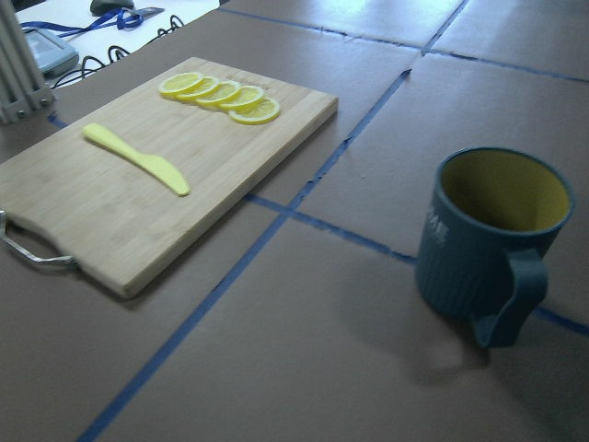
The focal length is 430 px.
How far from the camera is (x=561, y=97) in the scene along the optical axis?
0.560 metres

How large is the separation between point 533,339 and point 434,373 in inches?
3.11

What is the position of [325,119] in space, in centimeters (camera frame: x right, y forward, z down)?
(3.7, 52.4, -12.8)

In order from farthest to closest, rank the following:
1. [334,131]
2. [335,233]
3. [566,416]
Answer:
[334,131]
[335,233]
[566,416]

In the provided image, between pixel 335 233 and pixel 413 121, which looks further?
pixel 413 121

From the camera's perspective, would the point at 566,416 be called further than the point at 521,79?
No

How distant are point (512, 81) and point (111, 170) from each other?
534 mm

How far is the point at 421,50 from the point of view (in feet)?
2.240

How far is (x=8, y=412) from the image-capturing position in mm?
267

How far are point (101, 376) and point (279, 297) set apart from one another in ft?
0.434

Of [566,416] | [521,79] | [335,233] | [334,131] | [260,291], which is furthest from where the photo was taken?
[521,79]

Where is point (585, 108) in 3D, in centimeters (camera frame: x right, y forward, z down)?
(36.7, 53.7, -14.5)

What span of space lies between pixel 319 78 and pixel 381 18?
0.275 m

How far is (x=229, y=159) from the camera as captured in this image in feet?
1.441

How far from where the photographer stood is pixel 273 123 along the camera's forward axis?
1.612 ft

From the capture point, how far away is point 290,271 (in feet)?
1.140

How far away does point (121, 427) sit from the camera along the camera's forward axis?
0.853 feet

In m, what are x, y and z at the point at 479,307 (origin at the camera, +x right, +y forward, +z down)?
(0.130, 0.301, 0.059)

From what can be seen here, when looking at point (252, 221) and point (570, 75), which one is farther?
point (570, 75)

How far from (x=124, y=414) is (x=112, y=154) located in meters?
0.280

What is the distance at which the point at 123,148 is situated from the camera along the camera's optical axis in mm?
454

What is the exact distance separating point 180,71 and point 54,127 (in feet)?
0.598

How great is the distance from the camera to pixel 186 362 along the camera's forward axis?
11.43 inches
